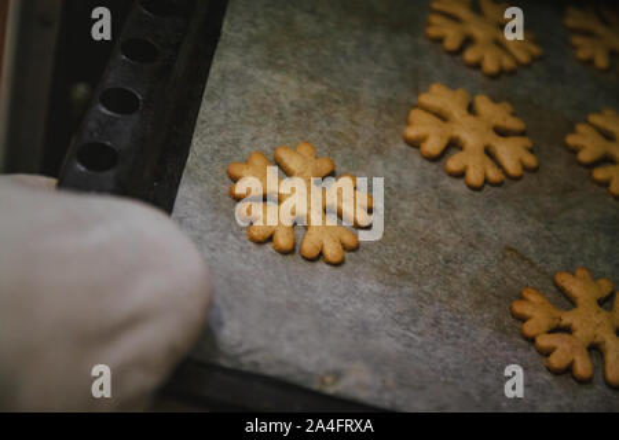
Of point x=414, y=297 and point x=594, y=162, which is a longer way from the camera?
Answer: Point x=594, y=162.
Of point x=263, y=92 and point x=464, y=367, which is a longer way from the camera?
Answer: Point x=263, y=92.
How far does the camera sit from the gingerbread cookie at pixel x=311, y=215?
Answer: Roughly 50 cm.
